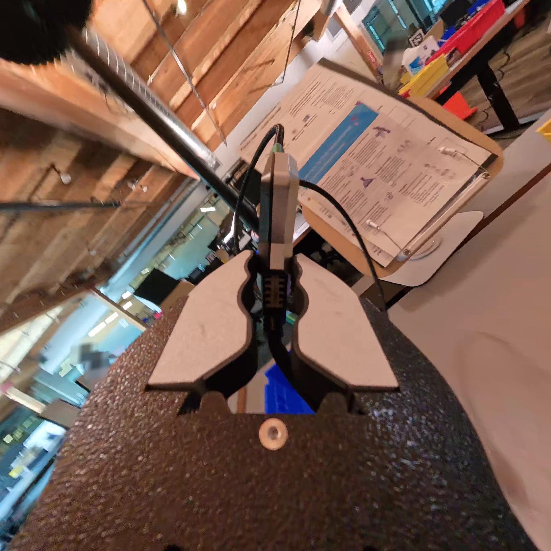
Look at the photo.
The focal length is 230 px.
depth check: the point at column 20, row 129 vs the point at column 155, row 40, which is farther
Return JSON. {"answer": "point at column 155, row 40"}
Give me the range from the camera to the point at column 193, row 98. Answer in meters. Return JSON. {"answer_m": 4.52}
In this photo, does the point at column 389, row 439 lie less than 0.09 m from the point the shot was taken from? Return JSON. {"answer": true}
Is the point at column 34, row 159 nearer the camera than the point at column 151, row 344, or is it the reverse? Return JSON. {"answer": "point at column 151, row 344"}
From the camera's point of view, is the point at column 461, row 76 more than 0.9 m away? Return JSON. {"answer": true}
